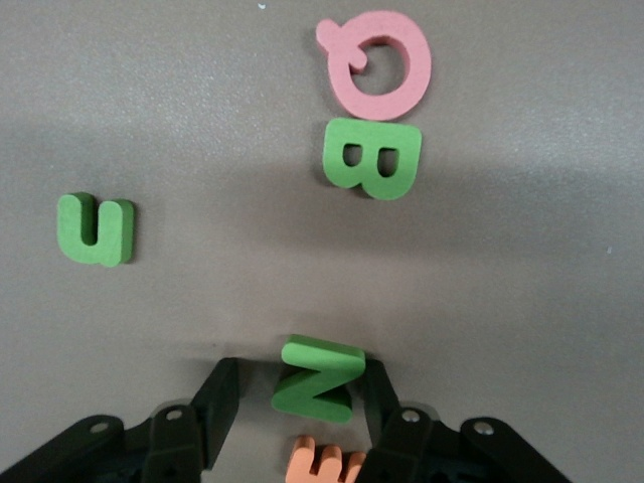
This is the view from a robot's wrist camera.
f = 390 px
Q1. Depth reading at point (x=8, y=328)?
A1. 6.0 inches

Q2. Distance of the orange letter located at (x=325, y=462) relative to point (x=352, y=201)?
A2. 4.1 inches

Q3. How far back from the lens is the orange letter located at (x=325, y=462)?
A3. 6.1 inches

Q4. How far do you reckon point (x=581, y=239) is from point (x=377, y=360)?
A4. 3.4 inches

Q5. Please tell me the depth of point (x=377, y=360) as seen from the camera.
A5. 6.0 inches

